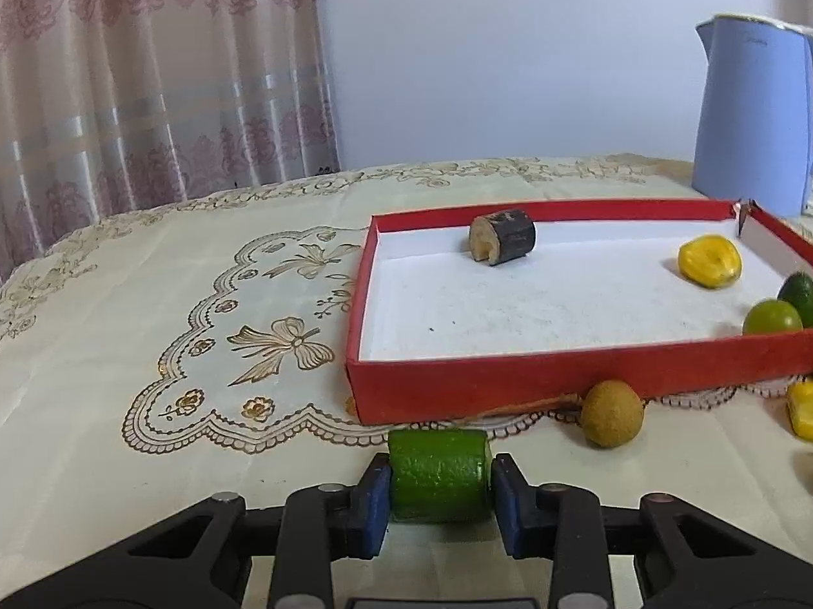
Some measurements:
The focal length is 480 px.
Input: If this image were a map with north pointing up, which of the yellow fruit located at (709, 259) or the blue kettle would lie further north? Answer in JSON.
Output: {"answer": "the blue kettle"}
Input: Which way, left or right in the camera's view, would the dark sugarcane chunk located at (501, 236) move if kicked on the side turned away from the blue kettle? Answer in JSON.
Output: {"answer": "right"}
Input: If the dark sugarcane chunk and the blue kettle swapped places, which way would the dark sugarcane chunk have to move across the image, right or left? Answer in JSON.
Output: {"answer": "right"}
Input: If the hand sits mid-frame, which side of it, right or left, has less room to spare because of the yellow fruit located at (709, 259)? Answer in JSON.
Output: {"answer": "right"}
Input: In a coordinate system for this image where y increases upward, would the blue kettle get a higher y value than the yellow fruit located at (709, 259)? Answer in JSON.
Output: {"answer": "yes"}
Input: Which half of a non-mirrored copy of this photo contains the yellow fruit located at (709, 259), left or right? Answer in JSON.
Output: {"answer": "right"}
